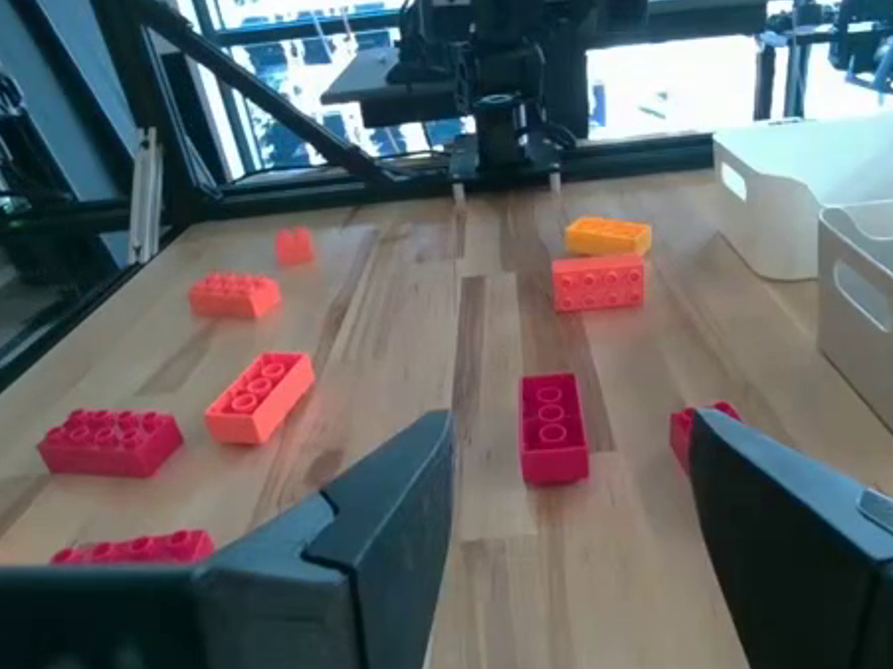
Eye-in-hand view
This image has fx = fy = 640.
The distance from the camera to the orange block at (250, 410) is 35.2 centimetres.
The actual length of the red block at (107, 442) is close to 7.2 centimetres.
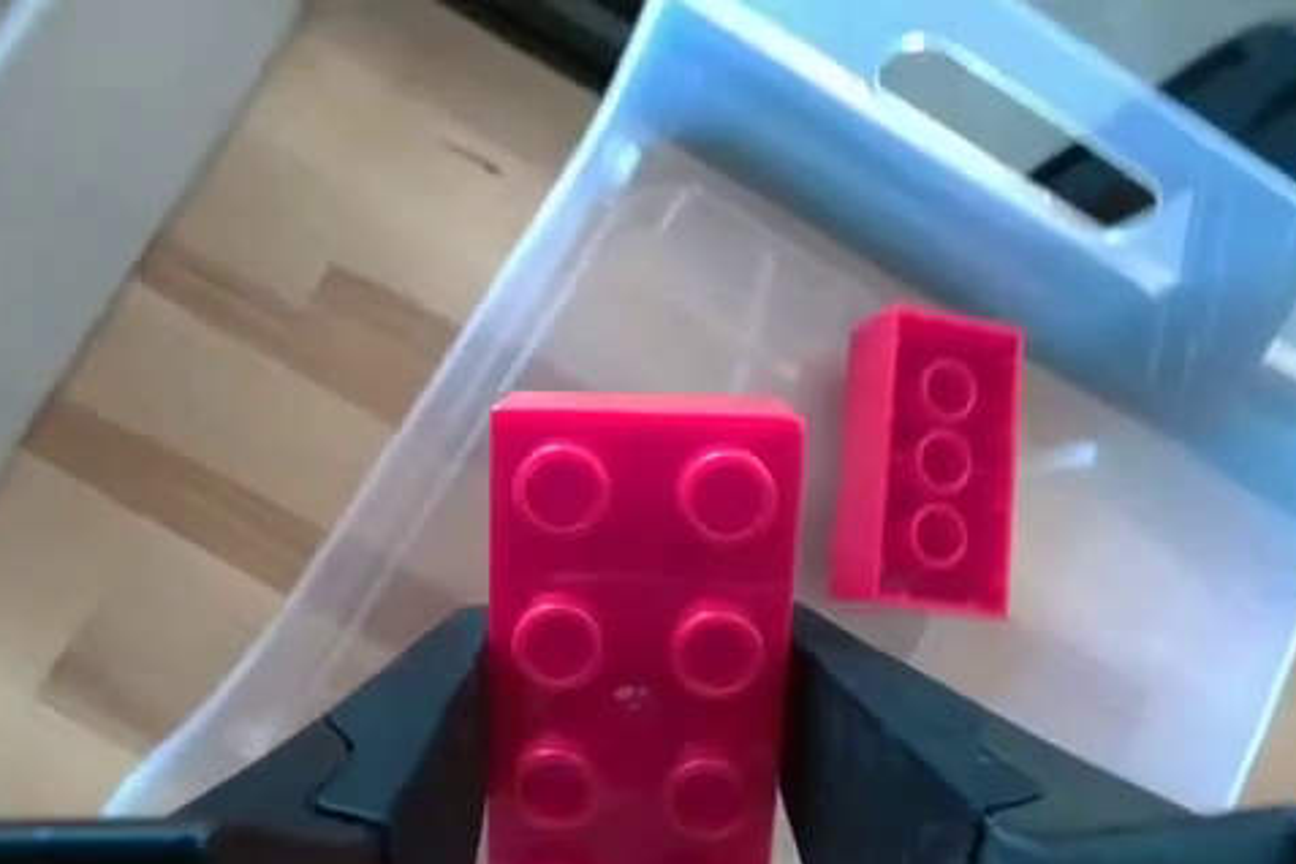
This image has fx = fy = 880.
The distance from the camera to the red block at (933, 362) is 19.3 centimetres.
